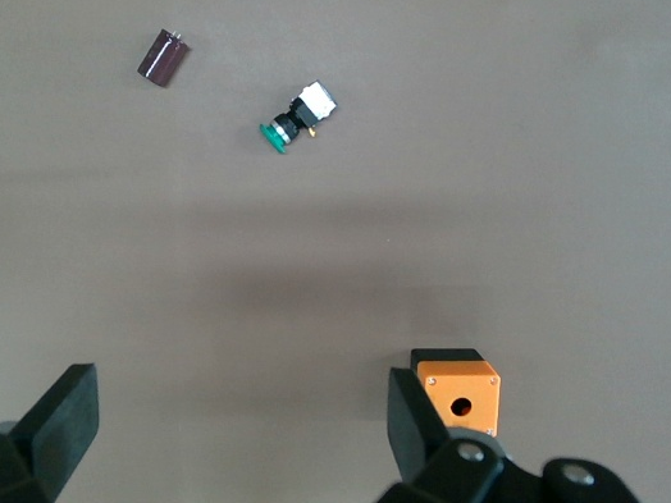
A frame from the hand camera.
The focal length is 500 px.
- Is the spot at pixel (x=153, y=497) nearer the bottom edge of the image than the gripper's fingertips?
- yes
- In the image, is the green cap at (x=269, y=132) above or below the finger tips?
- above
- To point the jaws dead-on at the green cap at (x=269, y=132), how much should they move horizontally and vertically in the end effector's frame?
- right by 0.004 m and up by 0.086 m
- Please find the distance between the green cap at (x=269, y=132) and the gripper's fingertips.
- 0.369 m
